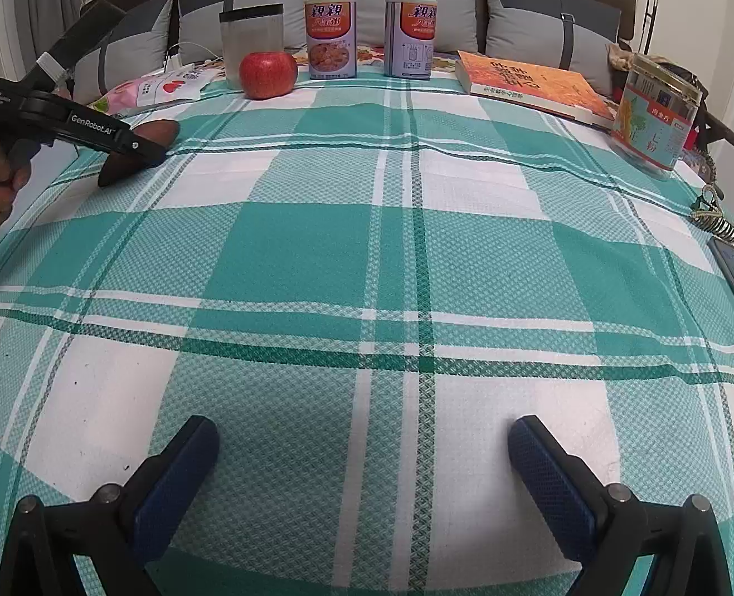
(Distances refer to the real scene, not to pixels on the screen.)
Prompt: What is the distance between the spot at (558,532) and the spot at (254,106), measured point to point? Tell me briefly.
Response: Approximately 0.405 m.

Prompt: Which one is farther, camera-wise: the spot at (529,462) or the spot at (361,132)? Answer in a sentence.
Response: That would be the spot at (361,132).

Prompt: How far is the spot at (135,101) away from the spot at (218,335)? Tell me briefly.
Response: Roughly 0.467 m.

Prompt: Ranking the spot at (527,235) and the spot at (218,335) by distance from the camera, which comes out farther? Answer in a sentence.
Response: The more distant is the spot at (527,235).

